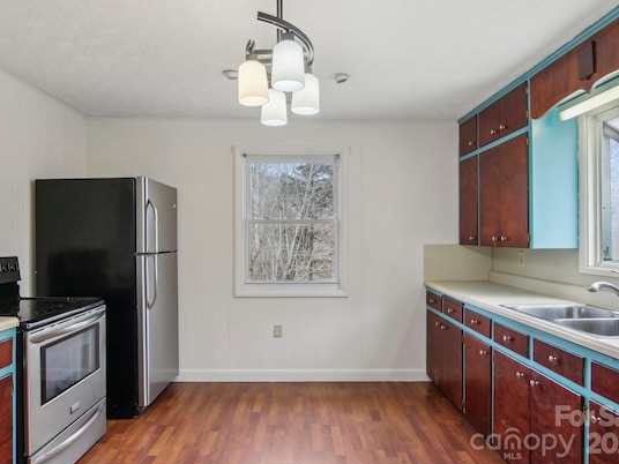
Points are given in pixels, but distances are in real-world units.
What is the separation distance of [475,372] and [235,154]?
2540 mm

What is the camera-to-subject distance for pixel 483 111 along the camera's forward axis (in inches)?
130

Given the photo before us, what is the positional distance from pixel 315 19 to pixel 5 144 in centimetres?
212

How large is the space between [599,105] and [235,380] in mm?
3324

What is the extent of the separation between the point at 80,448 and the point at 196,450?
65 centimetres

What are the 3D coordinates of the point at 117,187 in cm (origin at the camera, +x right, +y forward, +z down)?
(-133, 295, -31)

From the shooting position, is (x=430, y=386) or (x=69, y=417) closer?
(x=69, y=417)

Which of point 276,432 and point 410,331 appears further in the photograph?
point 410,331

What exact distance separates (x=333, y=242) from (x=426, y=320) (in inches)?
42.0

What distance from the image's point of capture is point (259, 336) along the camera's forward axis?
3.80 meters

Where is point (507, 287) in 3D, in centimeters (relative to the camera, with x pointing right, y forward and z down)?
(153, 336, 43)

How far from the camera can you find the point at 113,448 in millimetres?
2624

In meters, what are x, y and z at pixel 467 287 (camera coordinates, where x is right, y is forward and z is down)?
(1.22, 3.35, 0.43)

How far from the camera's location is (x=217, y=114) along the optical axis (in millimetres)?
3634

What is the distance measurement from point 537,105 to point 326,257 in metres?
2.05

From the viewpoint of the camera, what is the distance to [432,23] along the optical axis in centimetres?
208

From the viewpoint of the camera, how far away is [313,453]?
8.42 feet

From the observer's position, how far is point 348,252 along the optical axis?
3.81m

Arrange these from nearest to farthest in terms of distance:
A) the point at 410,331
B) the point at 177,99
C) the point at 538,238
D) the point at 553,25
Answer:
the point at 553,25
the point at 538,238
the point at 177,99
the point at 410,331

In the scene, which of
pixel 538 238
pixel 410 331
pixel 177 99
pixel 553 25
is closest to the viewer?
pixel 553 25

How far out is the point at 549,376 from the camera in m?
1.99

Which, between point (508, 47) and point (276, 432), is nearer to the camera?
point (508, 47)

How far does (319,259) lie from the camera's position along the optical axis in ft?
12.8
